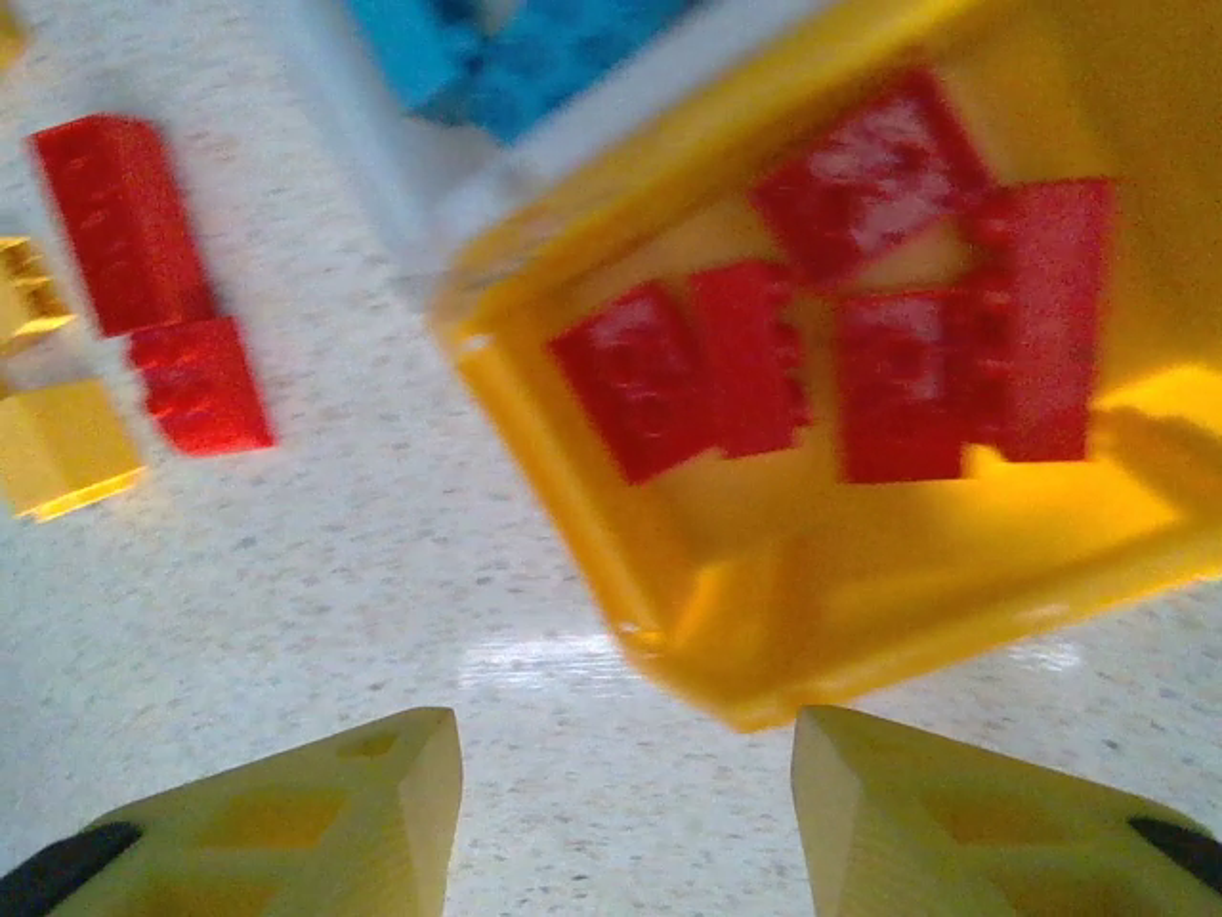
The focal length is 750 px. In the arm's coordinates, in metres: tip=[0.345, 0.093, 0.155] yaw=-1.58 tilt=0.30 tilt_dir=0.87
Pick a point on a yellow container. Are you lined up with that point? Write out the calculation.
Yellow container: pixel (770, 587)
Spot straight below the gripper: (731, 458)
Gap right in the picture ≈ 0.013 m
Gap up in the picture ≈ -0.029 m
Picture right, in the arm's axes = (cos(yaw), sin(yaw)) = (cos(-1.58), sin(-1.58)) = (-0.009, -1.000)
Picture up, in the arm's axes = (-sin(yaw), cos(yaw)) = (1.000, -0.009)
Move = gap right * picture right + gap up * picture up = 0.013 * (-0.009, -1.000) + (-0.029) * (1.000, -0.009) = (-0.029, -0.013) m
Goal = tip + move = (0.345, 0.093) + (-0.029, -0.013) = (0.316, 0.080) m
Length of the move = sqrt((-0.029)^2 + (-0.013)^2) = 0.032 m
Lined up (within 0.02 m)? 0.032 >= 0.02, so no
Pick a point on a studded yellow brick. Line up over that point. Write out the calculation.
Studded yellow brick: pixel (69, 457)
Spot straight below the gripper: (731, 458)
Gap right in the picture ≈ -0.229 m
Gap up in the picture ≈ -0.004 m
Picture right, in the arm's axes = (cos(yaw), sin(yaw)) = (cos(-1.58), sin(-1.58)) = (-0.009, -1.000)
Picture up, in the arm's axes = (-sin(yaw), cos(yaw)) = (1.000, -0.009)
Move = gap right * picture right + gap up * picture up = -0.229 * (-0.009, -1.000) + (-0.004) * (1.000, -0.009) = (-0.002, 0.229) m
Goal = tip + move = (0.345, 0.093) + (-0.002, 0.229) = (0.343, 0.322) m
Length of the move = sqrt((-0.002)^2 + 0.229^2) = 0.229 m
Lined up already (within 0.02 m)? 0.229 >= 0.02, so no
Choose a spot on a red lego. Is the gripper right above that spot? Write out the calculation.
Red lego: pixel (107, 170)
Spot straight below the gripper: (731, 458)
Gap right in the picture ≈ -0.188 m
Gap up in the picture ≈ 0.088 m
Picture right, in the arm's axes = (cos(yaw), sin(yaw)) = (cos(-1.58), sin(-1.58)) = (-0.009, -1.000)
Picture up, in the arm's axes = (-sin(yaw), cos(yaw)) = (1.000, -0.009)
Move = gap right * picture right + gap up * picture up = -0.188 * (-0.009, -1.000) + 0.088 * (1.000, -0.009) = (0.090, 0.187) m
Goal = tip + move = (0.345, 0.093) + (0.090, 0.187) = (0.435, 0.280) m
Length of the move = sqrt(0.090^2 + 0.187^2) = 0.208 m
Lined up (within 0.02 m)? 0.208 >= 0.02, so no
